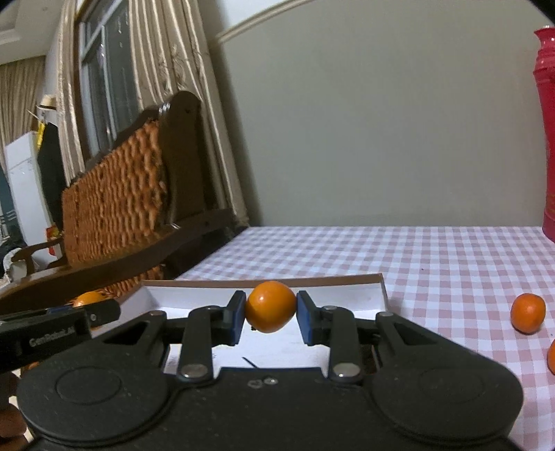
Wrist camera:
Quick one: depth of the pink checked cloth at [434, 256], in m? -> 0.328 m
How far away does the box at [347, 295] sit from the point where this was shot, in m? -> 0.254 m
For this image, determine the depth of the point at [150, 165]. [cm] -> 58.8 cm
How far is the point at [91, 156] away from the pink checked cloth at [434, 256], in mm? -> 2028 mm
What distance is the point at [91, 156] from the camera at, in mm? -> 1490 mm
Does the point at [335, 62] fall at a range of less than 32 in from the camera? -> Yes
